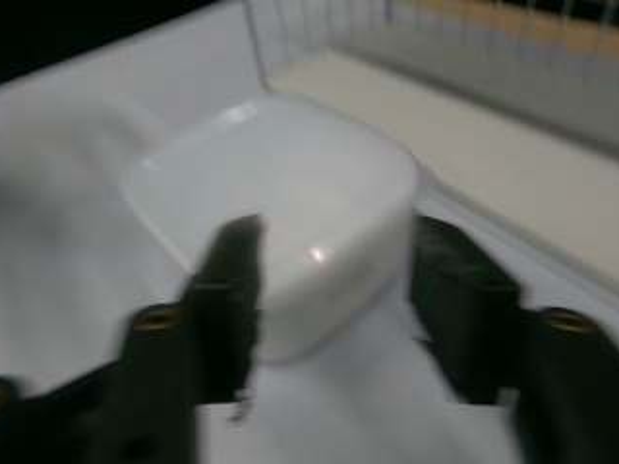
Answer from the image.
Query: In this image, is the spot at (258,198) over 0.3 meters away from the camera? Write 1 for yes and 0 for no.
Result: 0
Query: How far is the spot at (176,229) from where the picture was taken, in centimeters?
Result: 16.6 centimeters.
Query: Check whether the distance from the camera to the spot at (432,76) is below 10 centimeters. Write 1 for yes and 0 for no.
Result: 0
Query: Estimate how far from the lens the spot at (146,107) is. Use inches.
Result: 14.1 inches.
